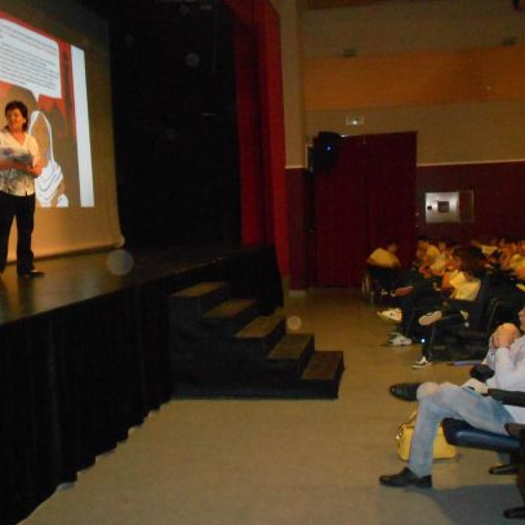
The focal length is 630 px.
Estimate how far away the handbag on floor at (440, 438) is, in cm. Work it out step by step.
Edge pixels: (397, 449), (457, 449)
Physical size ≈ 31.6 cm
Apparent size = 457 − 397 = 60 px
Distance from the camera = focal length × physical size ÷ apparent size = 630 × 31.6 ÷ 60 = 331.8 cm
